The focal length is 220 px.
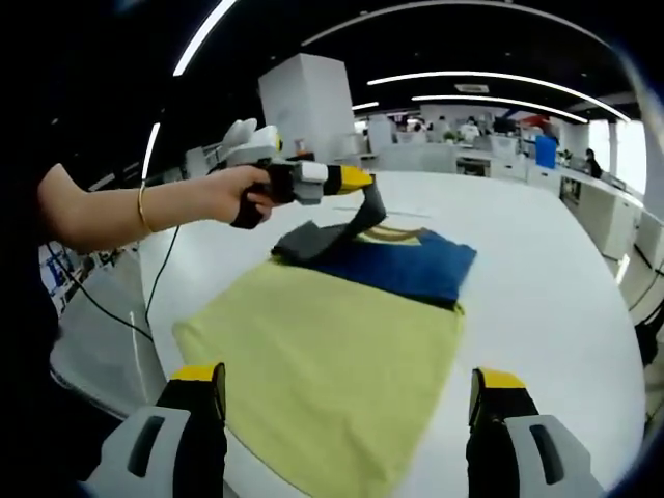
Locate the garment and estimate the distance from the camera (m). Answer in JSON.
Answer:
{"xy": [341, 353], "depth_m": 0.213}

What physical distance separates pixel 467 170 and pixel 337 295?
12.242 ft

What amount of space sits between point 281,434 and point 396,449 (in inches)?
3.78

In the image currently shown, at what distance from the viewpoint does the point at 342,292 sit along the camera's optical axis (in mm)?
299

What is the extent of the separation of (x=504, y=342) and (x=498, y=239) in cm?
25.4

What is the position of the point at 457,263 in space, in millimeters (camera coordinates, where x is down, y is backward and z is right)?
(-6, -294, 165)

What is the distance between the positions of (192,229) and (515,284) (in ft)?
3.743

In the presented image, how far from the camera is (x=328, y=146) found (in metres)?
2.776

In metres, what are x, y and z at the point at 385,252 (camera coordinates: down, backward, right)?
(-0.024, -0.360, 0.067)

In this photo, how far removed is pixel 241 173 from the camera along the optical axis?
0.207 metres

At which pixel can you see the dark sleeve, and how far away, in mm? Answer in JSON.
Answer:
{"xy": [310, 241], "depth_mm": 437}

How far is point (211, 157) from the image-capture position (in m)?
4.459

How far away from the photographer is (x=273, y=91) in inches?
95.39

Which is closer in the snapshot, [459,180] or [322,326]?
[322,326]

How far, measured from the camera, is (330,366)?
20.1 centimetres

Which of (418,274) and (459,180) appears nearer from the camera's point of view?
(418,274)

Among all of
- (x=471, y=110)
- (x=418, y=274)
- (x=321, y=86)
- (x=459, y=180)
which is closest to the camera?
(x=418, y=274)

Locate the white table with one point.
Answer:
[541,279]

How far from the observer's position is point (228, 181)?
0.201 meters

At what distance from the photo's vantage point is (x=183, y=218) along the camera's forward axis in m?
0.184
